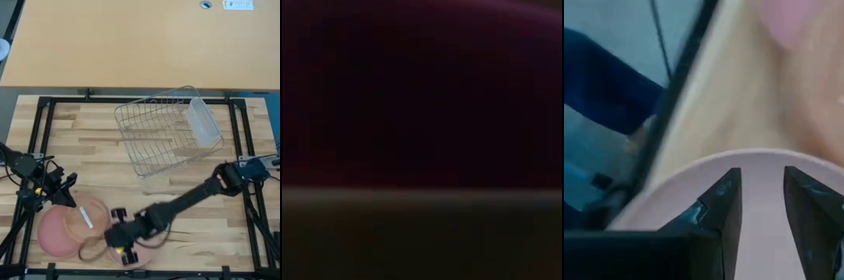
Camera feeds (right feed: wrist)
The peach plate near (756, 175) within 3 centimetres of the fingers' ends? Yes or no?
No.
